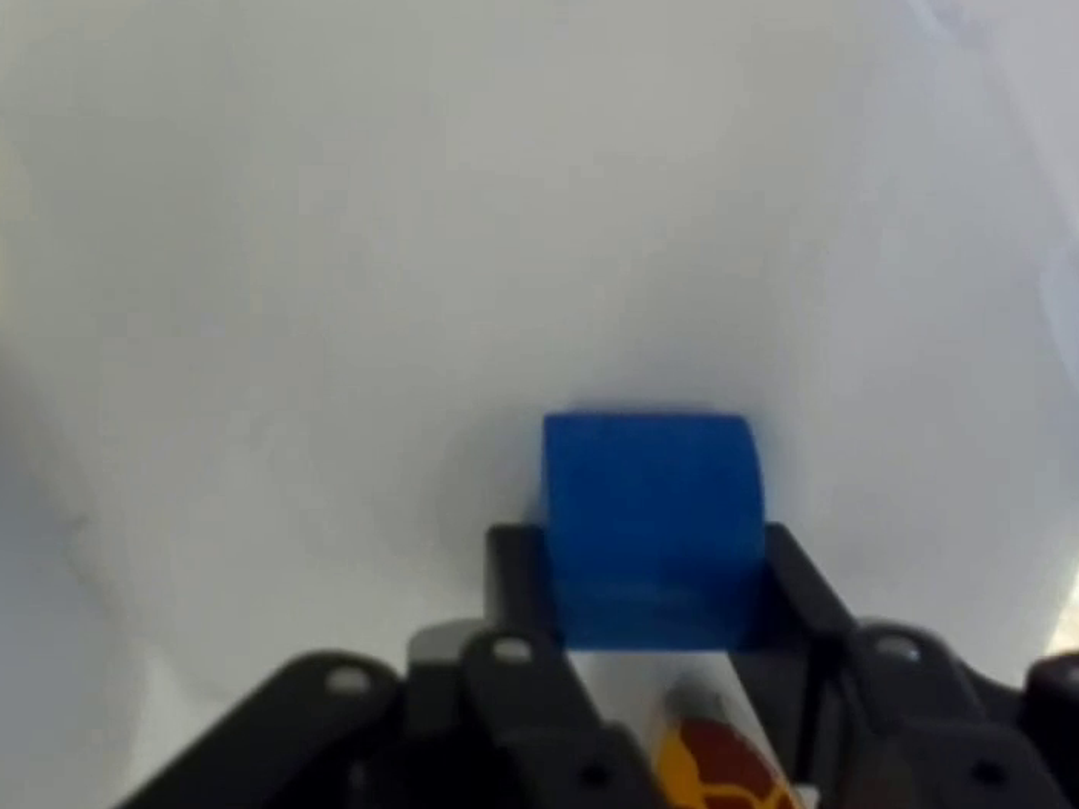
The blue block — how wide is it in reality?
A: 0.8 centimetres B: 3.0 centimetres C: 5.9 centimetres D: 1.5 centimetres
B

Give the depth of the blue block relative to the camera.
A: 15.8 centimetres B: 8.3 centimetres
A

